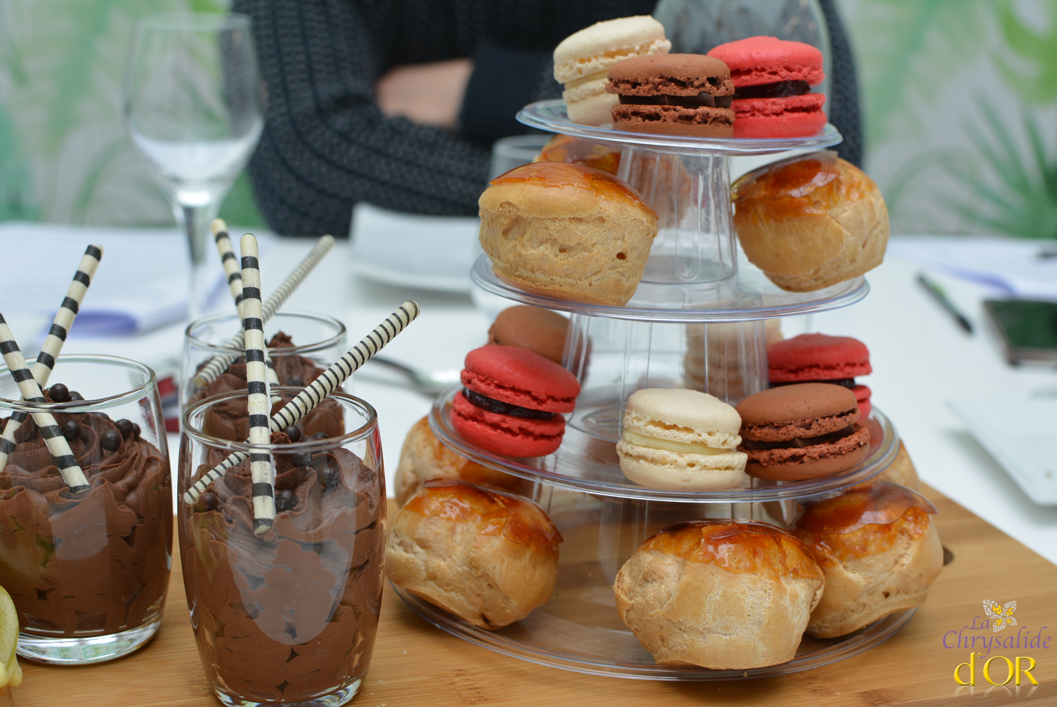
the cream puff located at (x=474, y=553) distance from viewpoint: 49.3cm
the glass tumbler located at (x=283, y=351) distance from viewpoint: 53.2cm
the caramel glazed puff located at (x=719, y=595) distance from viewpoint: 46.7cm
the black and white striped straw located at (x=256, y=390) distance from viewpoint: 44.3cm
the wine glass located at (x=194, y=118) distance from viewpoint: 71.1cm
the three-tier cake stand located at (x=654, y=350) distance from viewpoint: 54.3cm
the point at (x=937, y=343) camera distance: 81.7cm
